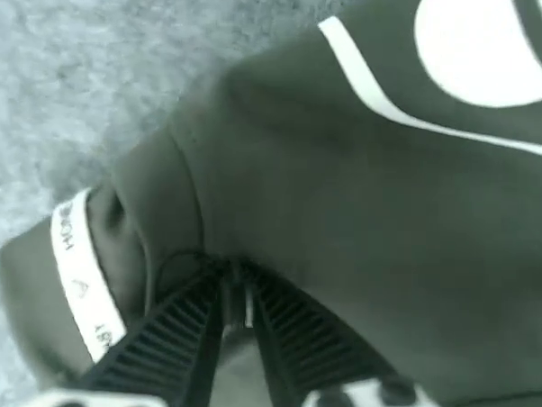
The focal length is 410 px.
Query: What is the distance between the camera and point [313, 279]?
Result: About 12.1 cm
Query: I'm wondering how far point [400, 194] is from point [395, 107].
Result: About 2.4 cm
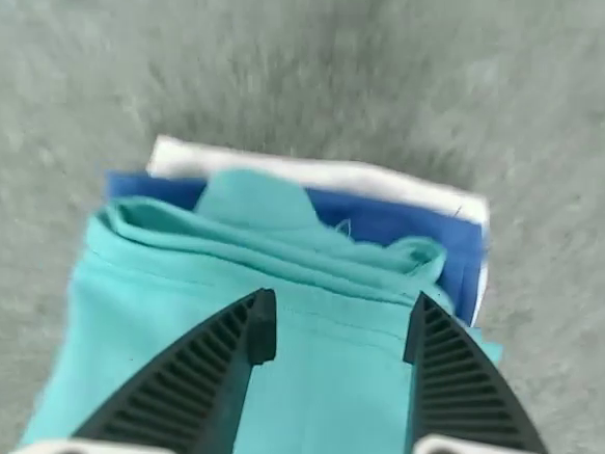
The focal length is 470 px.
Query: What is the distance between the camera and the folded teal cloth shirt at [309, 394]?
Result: About 15.9 cm
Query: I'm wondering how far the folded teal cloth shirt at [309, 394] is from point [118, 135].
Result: About 13.7 cm
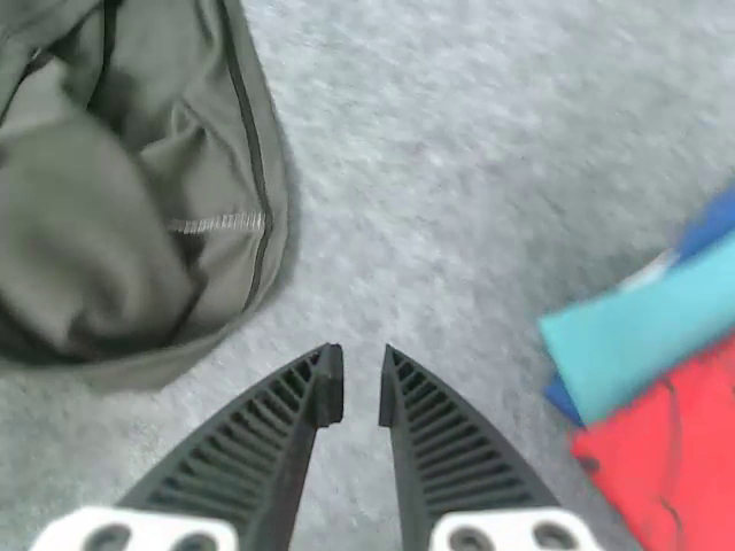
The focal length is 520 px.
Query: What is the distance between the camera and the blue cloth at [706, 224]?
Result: About 26.8 cm
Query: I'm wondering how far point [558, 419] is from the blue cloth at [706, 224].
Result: About 12.7 cm
